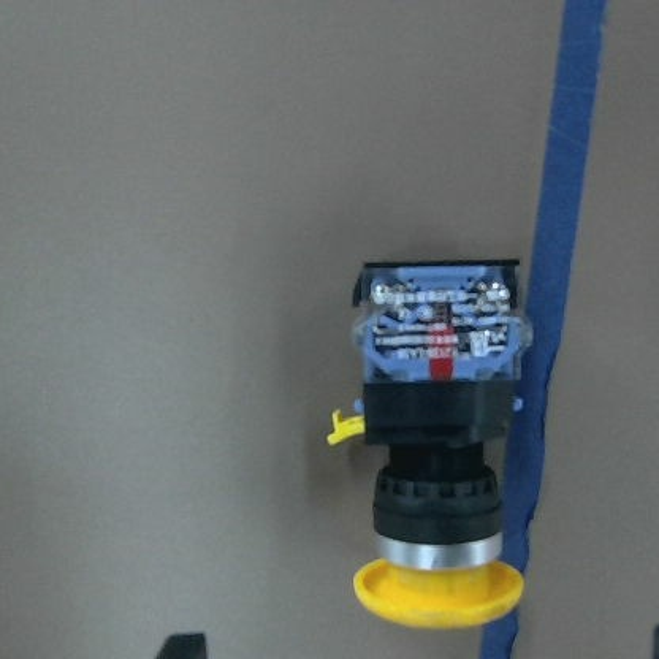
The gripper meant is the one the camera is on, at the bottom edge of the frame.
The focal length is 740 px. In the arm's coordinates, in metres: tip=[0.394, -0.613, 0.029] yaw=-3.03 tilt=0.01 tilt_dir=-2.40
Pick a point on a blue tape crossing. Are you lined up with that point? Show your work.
Blue tape crossing: pixel (574, 99)
Going straight down, the gripper lands at: (416, 593)
Error right in the image: about 0.038 m
Error up in the image: about 0.121 m
Image right, in the arm's axes = (cos(yaw), sin(yaw)) = (cos(-3.03), sin(-3.03)) = (-0.994, -0.111)
Image up, in the arm's axes = (-sin(yaw), cos(yaw)) = (0.111, -0.994)
Move = error right * image right + error up * image up = 0.038 * (-0.994, -0.111) + 0.121 * (0.111, -0.994) = (-0.024, -0.124) m
Goal = tip + move = (0.394, -0.613) + (-0.024, -0.124) = (0.370, -0.737) m
Distance to move = sqrt((-0.024)^2 + (-0.124)^2) = 0.126 m
Lined up (within 0.02 m)? 0.126 >= 0.02, so no
